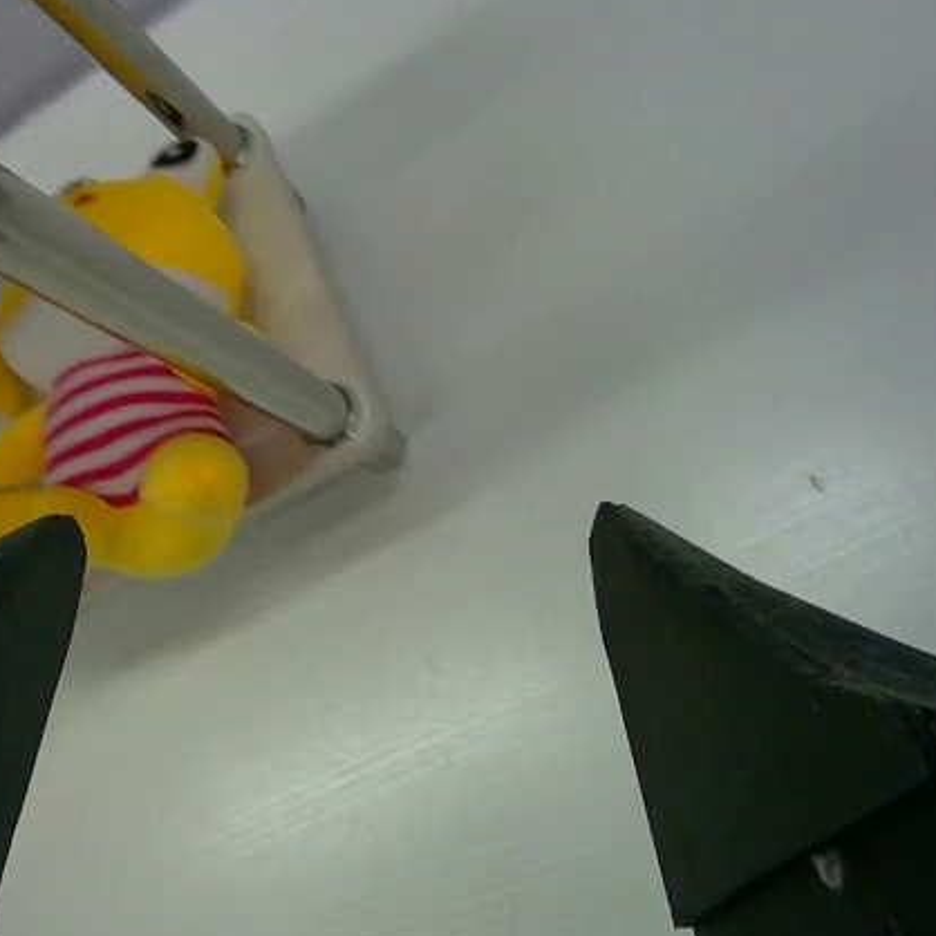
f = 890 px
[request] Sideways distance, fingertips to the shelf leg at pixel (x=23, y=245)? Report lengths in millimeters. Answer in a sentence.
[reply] The left/right displacement of the shelf leg at pixel (x=23, y=245) relative to the tool tip is 79 millimeters to the left.
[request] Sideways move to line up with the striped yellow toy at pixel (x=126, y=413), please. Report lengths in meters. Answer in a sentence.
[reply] The TCP must translate sideways to align with the striped yellow toy at pixel (x=126, y=413), by 0.086 meters to the left.
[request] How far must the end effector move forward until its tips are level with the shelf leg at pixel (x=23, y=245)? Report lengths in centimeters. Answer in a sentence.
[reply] The fingertips would come level with the shelf leg at pixel (x=23, y=245) after a forward move of 9.3 centimeters.
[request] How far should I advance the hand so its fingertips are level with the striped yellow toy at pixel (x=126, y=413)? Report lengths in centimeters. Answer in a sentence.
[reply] Moving straight along its axis, the tool tip reaches the level of the striped yellow toy at pixel (x=126, y=413) after 14.0 centimeters.
